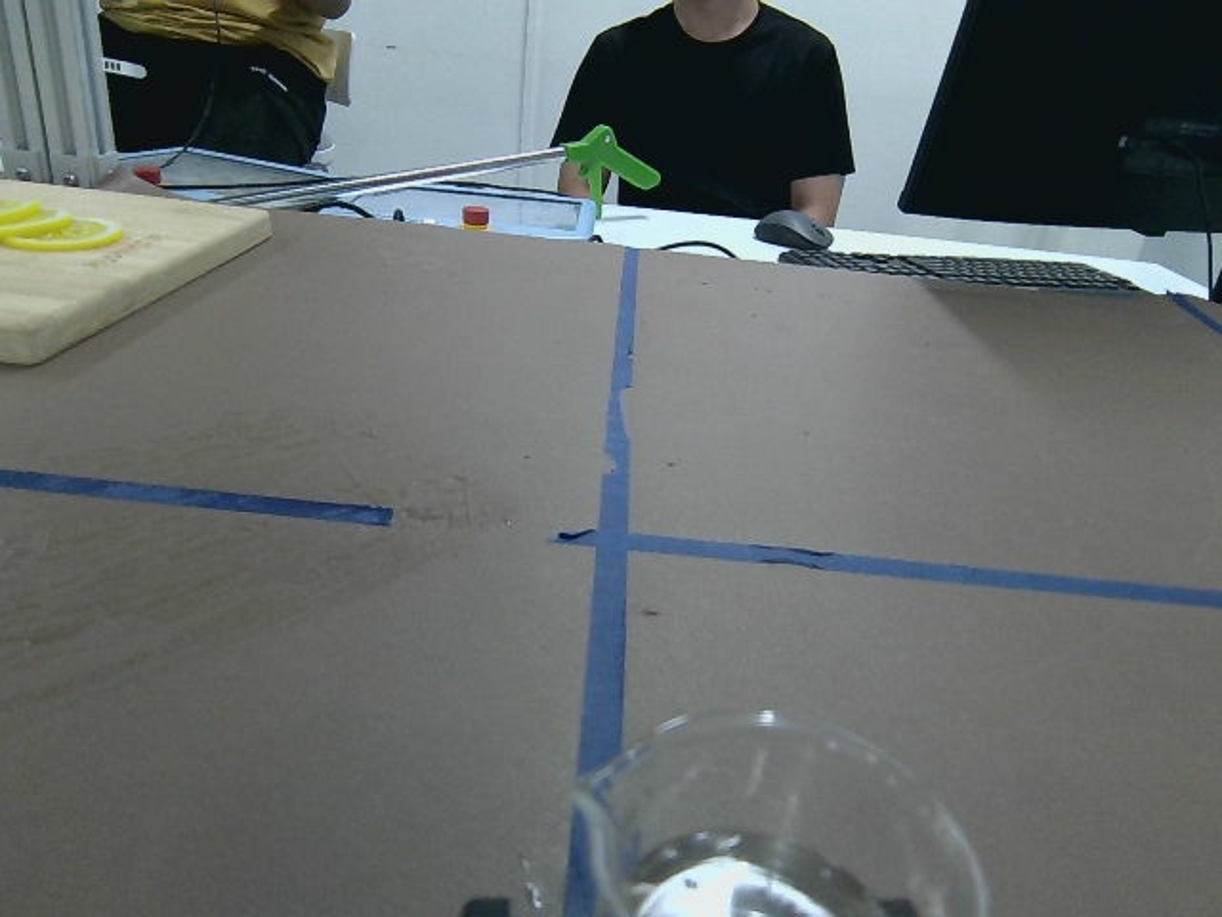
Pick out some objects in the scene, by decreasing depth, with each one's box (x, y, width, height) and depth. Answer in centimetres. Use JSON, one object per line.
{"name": "black computer mouse", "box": [754, 210, 78, 40], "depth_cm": 115.6}
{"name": "green plastic grabber", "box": [563, 124, 98, 92], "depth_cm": 114.4}
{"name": "red bottle cap", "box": [462, 204, 27, 23], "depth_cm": 93.6}
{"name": "black computer monitor", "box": [899, 0, 323, 235], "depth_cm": 67.8}
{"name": "yellow lemon slice", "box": [0, 218, 122, 34], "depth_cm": 45.9}
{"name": "yellow lemon slice", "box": [0, 210, 73, 31], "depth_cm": 45.5}
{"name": "yellow lemon slice", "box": [0, 201, 42, 23], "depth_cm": 45.1}
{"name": "wooden cutting board", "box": [0, 180, 271, 185], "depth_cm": 37.5}

